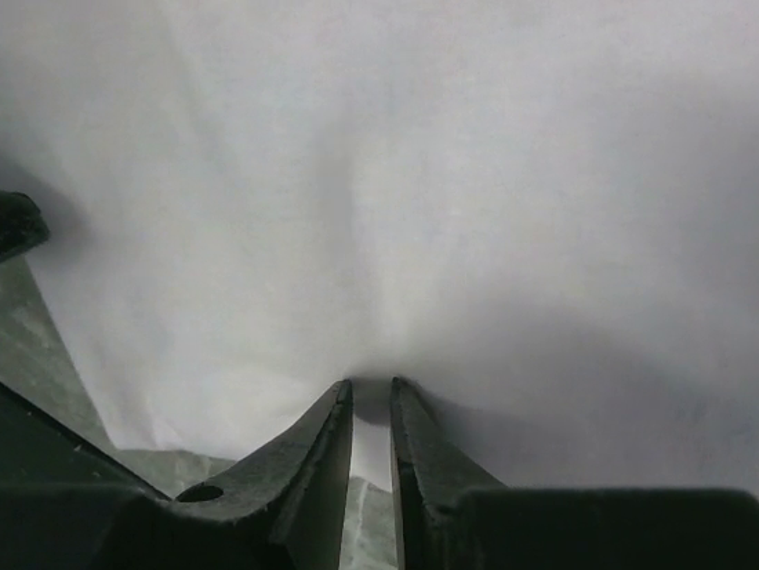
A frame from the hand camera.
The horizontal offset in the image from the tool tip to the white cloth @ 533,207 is 39 millimetres right.
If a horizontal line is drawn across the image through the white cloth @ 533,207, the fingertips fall below it.
